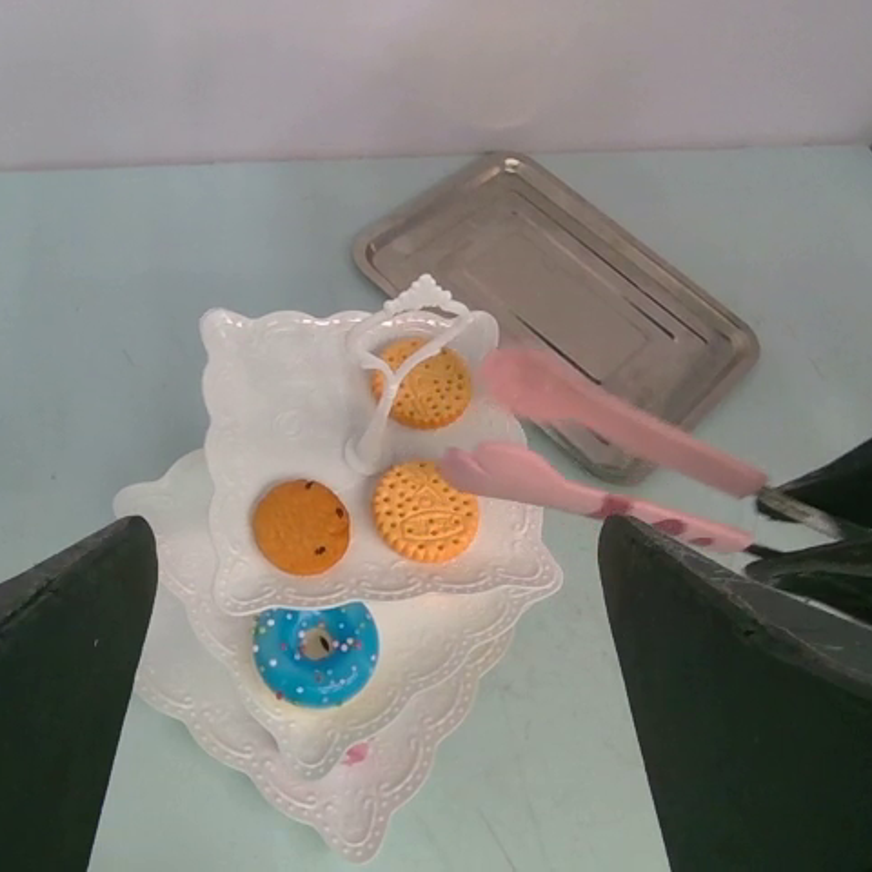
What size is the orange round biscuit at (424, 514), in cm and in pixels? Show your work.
Real size ~ 4.8 cm
Edge pixels: (381, 481), (466, 548)
Size in the image = sqrt((466 - 381)**2 + (548 - 481)**2) = 108 px
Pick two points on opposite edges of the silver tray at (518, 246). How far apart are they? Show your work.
Real size ~ 37.5 cm
Edge pixels: (409, 204), (755, 360)
Size in the image = sqrt((755 - 409)**2 + (360 - 204)**2) = 380 px
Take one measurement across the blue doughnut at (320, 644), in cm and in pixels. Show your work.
Real size ~ 6.4 cm
Edge pixels: (255, 661), (378, 652)
Size in the image = sqrt((378 - 255)**2 + (661 - 652)**2) = 123 px
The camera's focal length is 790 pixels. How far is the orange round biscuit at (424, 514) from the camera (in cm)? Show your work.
Distance = focal length * real size / size in the image = 790 * 4.8 / 108 = 35.1 cm
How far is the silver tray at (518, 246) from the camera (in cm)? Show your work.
Distance = focal length * real size / size in the image = 790 * 37.5 / 380 = 78.0 cm
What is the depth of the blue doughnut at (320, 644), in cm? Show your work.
Distance = focal length * real size / size in the image = 790 * 6.4 / 123 = 41.1 cm
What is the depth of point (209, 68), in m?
0.71
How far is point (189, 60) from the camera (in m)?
0.70
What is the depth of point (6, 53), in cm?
65.8
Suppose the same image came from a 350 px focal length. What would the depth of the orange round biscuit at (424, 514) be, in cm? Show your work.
Distance = focal length * real size / size in the image = 350 * 4.8 / 108 = 15.6 cm
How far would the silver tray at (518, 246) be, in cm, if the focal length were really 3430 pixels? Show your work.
Distance = focal length * real size / size in the image = 3430 * 37.5 / 380 = 338.5 cm
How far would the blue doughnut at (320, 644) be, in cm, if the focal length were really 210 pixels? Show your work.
Distance = focal length * real size / size in the image = 210 * 6.4 / 123 = 10.9 cm
